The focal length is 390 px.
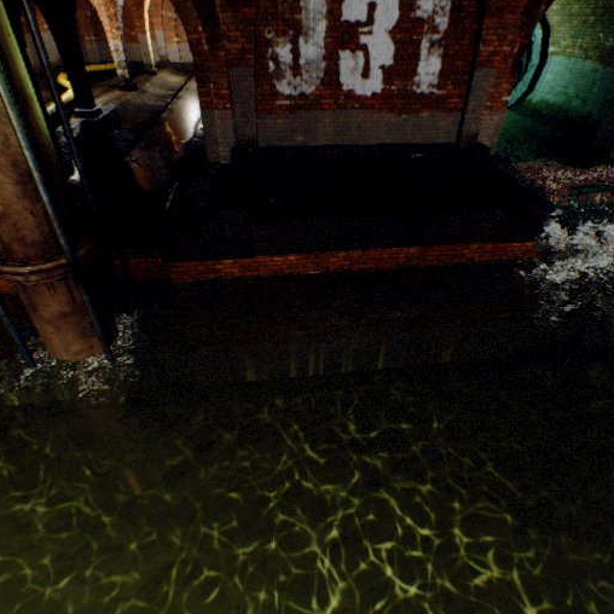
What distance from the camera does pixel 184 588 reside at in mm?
7320

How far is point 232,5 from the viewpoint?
644 centimetres

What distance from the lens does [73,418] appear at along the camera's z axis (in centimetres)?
908

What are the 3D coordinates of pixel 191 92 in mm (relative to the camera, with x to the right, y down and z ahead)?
(-5679, -10640, 18621)

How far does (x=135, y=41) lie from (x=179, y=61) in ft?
9.04

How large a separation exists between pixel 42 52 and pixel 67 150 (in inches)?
241

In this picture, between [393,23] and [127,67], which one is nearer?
[393,23]

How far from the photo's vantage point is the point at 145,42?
18.9 metres

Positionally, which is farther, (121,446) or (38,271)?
(121,446)

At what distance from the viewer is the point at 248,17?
6.61m

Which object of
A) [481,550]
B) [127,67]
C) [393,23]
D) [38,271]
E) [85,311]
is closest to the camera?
[38,271]

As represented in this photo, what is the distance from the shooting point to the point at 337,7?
6.90 metres

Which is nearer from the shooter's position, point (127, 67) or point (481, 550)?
point (481, 550)

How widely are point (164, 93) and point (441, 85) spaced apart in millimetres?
14257

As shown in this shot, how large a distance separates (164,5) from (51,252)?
2424 centimetres

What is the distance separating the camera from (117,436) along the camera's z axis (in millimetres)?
7147

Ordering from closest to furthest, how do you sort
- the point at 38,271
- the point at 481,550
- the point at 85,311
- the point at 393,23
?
the point at 38,271 < the point at 85,311 < the point at 393,23 < the point at 481,550

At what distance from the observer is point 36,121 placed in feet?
13.9

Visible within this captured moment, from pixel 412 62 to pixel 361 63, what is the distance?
1071mm

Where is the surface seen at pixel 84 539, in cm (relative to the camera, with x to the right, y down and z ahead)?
(-425, 441, 778)

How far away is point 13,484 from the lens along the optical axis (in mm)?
8394

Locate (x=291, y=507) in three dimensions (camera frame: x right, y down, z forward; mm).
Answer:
(-295, 4079, 8228)

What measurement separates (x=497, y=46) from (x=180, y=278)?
7.84m
